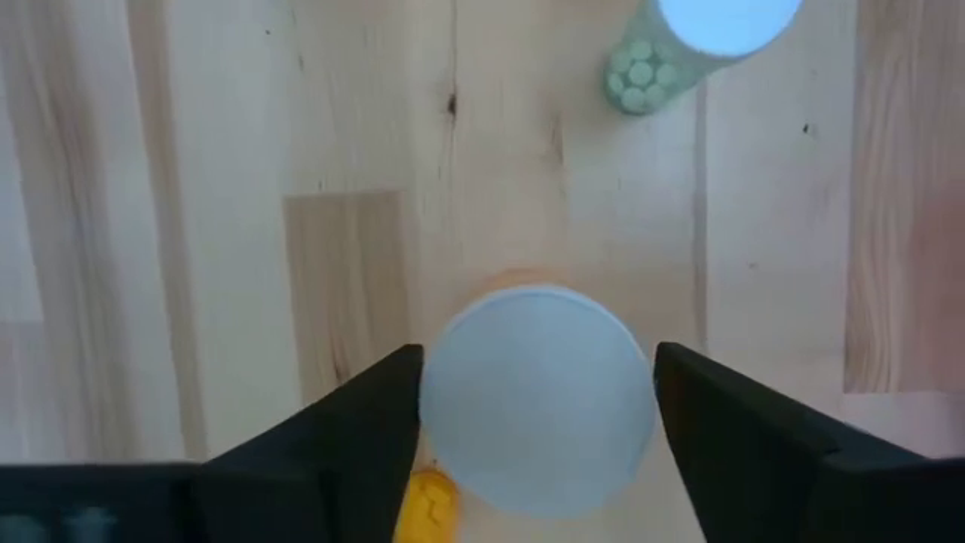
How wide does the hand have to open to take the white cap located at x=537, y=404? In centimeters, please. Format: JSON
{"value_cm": 4.6}
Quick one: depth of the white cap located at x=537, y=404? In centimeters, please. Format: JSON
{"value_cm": 9.7}
